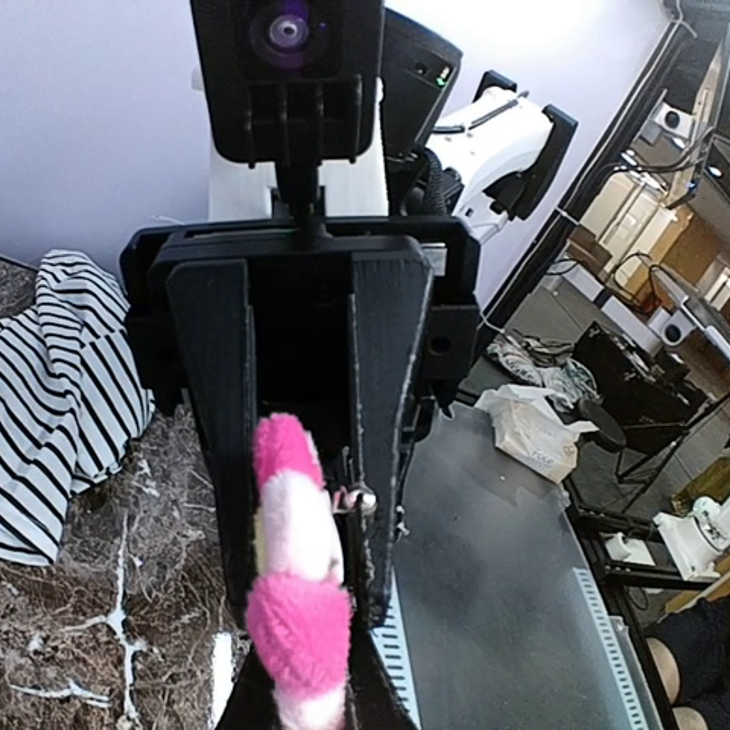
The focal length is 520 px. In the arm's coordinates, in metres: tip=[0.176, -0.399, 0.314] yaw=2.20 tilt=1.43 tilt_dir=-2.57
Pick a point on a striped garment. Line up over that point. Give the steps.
Striped garment: pixel (50, 402)
Spot straight below the gripper: (303, 638)
Error right in the picture ~ -0.135 m
Error up in the picture ~ 0.295 m
Picture right, in the arm's axes = (cos(yaw), sin(yaw)) = (cos(2.20), sin(2.20)) = (-0.589, 0.808)
Picture up, in the arm's axes = (-sin(yaw), cos(yaw)) = (-0.808, -0.589)
Move = error right * picture right + error up * picture up = -0.135 * (-0.589, 0.808) + 0.295 * (-0.808, -0.589) = (-0.159, -0.283) m
Goal = tip + move = (0.176, -0.399) + (-0.159, -0.283) = (0.017, -0.682) m
Distance to move = sqrt((-0.159)**2 + (-0.283)**2) = 0.325 m
Already lined up (within 0.02 m)? 0.325 >= 0.02, so no
